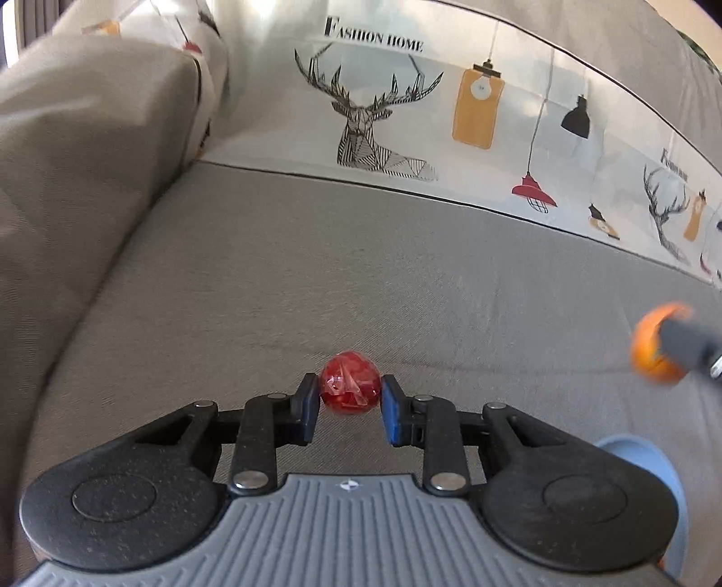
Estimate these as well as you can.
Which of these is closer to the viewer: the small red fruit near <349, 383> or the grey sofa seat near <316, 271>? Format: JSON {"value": "small red fruit"}
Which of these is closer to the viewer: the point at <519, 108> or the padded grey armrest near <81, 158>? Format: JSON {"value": "padded grey armrest near <81, 158>"}
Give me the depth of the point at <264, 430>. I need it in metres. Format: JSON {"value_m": 0.081}
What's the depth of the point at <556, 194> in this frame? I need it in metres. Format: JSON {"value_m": 0.416}
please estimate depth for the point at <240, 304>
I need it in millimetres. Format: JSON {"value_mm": 230}
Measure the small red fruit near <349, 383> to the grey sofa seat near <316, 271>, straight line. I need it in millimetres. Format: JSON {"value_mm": 137}
